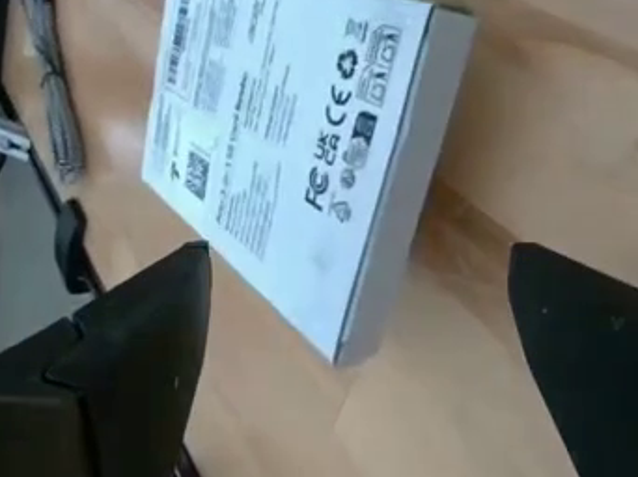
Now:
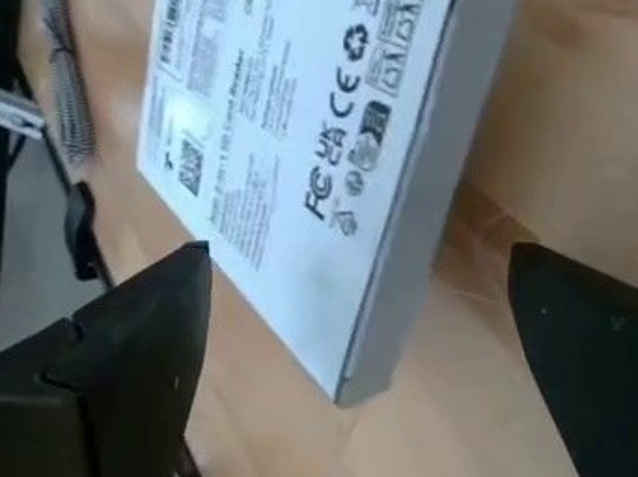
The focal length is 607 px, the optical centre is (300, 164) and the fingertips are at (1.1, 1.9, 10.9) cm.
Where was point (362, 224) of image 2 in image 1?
[355, 211]
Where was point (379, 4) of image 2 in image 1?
[366, 34]
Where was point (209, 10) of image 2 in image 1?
[215, 38]
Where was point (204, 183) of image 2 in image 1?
[210, 188]
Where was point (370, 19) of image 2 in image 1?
[359, 46]
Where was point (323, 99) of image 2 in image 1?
[320, 111]
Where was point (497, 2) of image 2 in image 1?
[460, 33]
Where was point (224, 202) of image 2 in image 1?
[230, 202]
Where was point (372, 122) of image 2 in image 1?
[362, 128]
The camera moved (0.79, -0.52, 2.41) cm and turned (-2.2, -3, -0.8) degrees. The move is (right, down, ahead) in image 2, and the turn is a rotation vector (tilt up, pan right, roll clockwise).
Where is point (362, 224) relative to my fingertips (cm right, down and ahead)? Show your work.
Same point in image 1: (355, 211)
Lens distortion: small
With the camera's turn undone = (355, 211) rotated by (2.2, 3, 0.8) degrees = (387, 189)
Disparity in y = 189 - 224 = -35 px
Pixels from centre = 189 - 164 = 25 px
Depth = (focal length * move down - pixels from centre * move ahead) / disparity = (607 * (-0.52) - 25 * 2.41) / (-35) = (-315.64 - 60.25) / (-35) = -375.89 / (-35) = 10.7 cm
Right of the camera = (x - centre x) * depth / focal length = (362 - 300) * 10.7 / 607 = 1.1 cm
Down from the camera = (y - centre y) * depth / focal length = (224 - 164) * 10.7 / 607 = 1.1 cm
From the fingertips = (right, down, depth) - fingertips = (1.1, 1.1, 10.7) - (1.1, 1.9, 10.9) = (0.0, -0.8, -0.2) cm
If I closed now, would that point be between the fingertips? yes
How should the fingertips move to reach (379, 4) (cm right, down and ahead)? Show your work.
Same point in image 1: (366, 34)
Lens distortion: small
With the camera's turn undone = (366, 34) rotated by (2.2, 3, 0.8) degrees = (401, 10)
Disparity in x = 401 - 379 = 22 px
Pixels from centre = 401 - 300 = 101 px
Depth = (focal length * move right - pixels from centre * move ahead) / disparity = (607 * 0.79 - 101 * 2.41) / 22 = (479.53 - 243.41) / 22 = 236.12 / 22 = 10.7 cm
Right of the camera = (x - centre x) * depth / focal length = (379 - 300) * 10.7 / 607 = 1.4 cm
Down from the camera = (y - centre y) * depth / focal length = (4 - 164) * 10.7 / 607 = -2.8 cm
From the fingertips = (right, down, depth) - fingertips = (1.4, -2.8, 10.7) - (1.1, 1.9, 10.9) = (0.3, -4.7, -0.2) cm
If I closed now, would that point be between the fingertips? no
